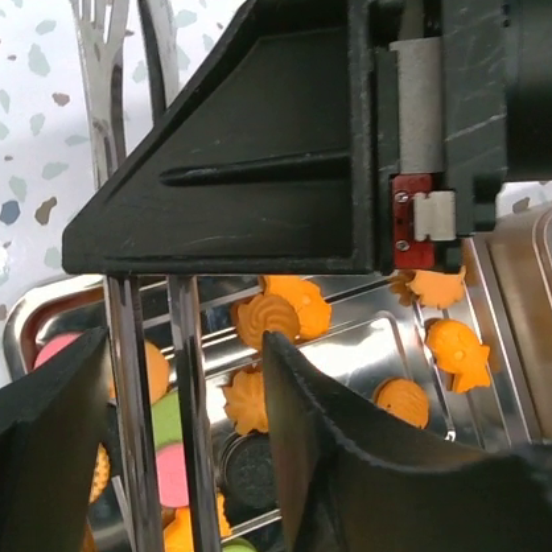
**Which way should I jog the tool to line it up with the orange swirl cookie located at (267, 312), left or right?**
right

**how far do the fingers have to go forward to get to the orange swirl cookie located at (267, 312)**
about 11.3 centimeters

